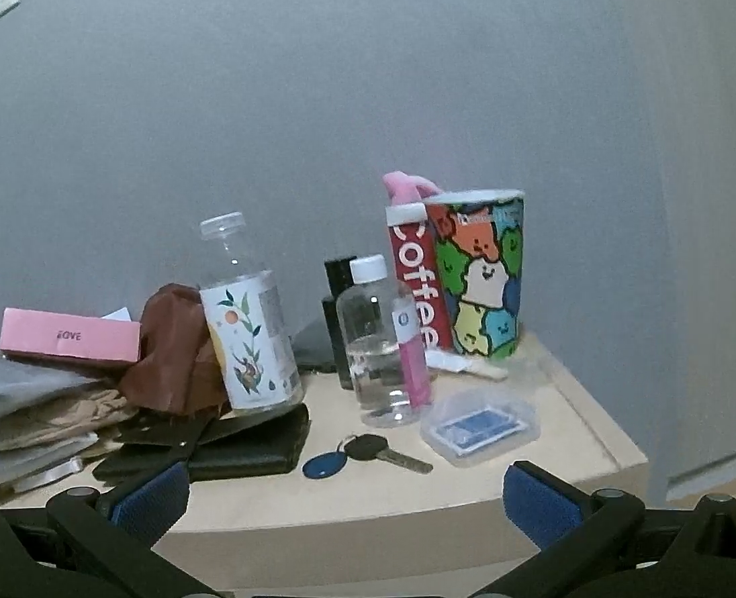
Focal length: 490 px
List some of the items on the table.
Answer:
Bottles, cup, key, clear case, pink box
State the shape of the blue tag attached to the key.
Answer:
A flat oval
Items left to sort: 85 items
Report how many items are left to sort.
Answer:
85 items
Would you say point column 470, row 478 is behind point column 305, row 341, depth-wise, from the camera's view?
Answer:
Nope.
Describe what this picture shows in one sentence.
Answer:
A gripper faces a cluttered pale tabletop holding bottles, a colourful cup, a key, a wallet-like black item and other small things against a grey-blue wall.
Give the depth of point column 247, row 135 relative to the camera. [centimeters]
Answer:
61.0 cm.
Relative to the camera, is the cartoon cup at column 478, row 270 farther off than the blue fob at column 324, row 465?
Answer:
Yep.
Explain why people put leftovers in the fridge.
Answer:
The cold slows the growth of bacteria, so the food stays safe to eat for longer.
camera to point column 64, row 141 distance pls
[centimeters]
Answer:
62.1 cm.
